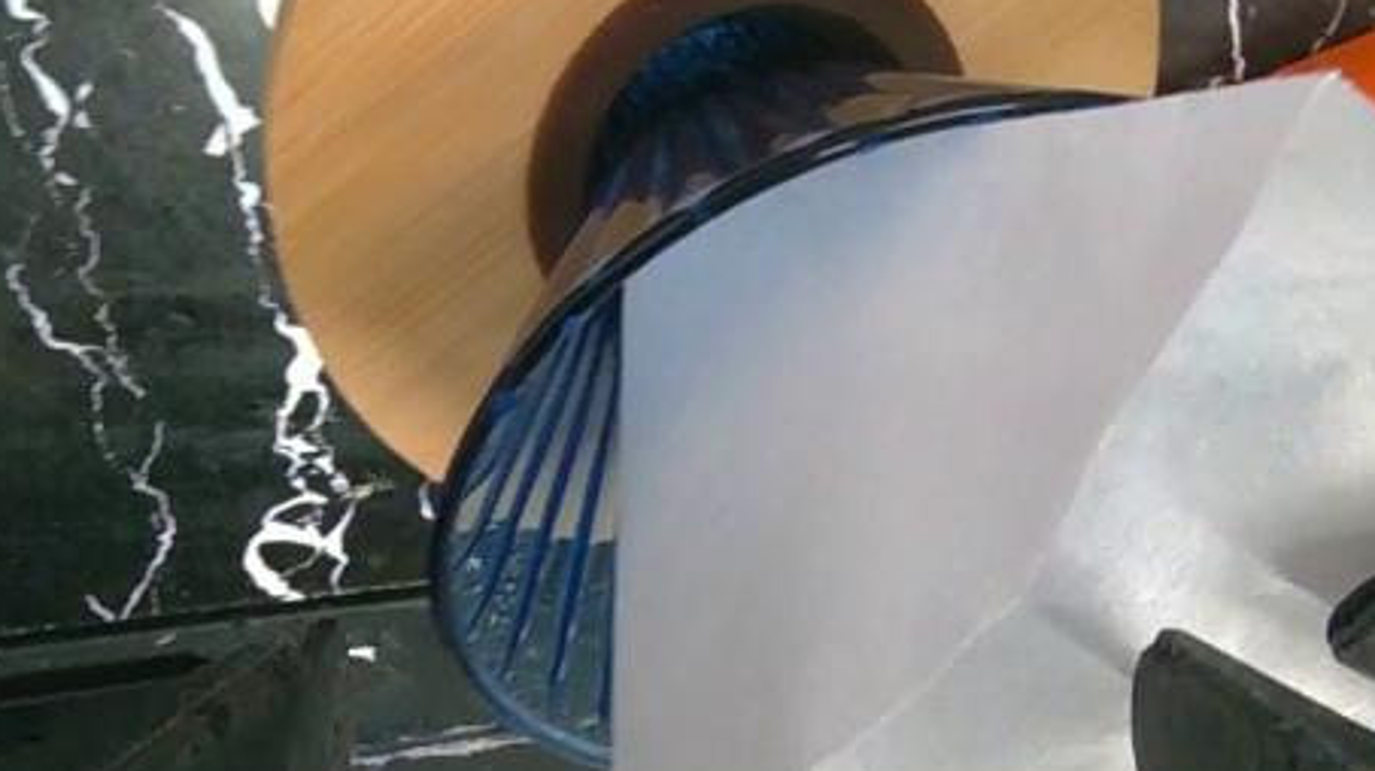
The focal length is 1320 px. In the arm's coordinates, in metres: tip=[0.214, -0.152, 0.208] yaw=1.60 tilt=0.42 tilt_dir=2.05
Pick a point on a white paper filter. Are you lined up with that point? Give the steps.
White paper filter: pixel (1100, 374)
Where the gripper would land: (423, 42)
Error right in the picture: about 0.023 m
Error up in the picture: about 0.046 m, ignoring height (the point only appears below the landing spot because of the viewpoint)
Picture right, in the arm's axes = (cos(yaw), sin(yaw)) = (cos(1.60), sin(1.60)) = (-0.029, 1.000)
Picture up, in the arm's axes = (-sin(yaw), cos(yaw)) = (-1.000, -0.029)
Move = error right * picture right + error up * picture up = 0.023 * (-0.029, 1.000) + 0.046 * (-1.000, -0.029) = (-0.047, 0.022) m
Target = tip + move = (0.214, -0.152) + (-0.047, 0.022) = (0.167, -0.130) m
Distance to move = sqrt((-0.047)^2 + 0.022^2) = 0.052 m
Lined up (within 0.02 m)? 0.052 >= 0.02, so no
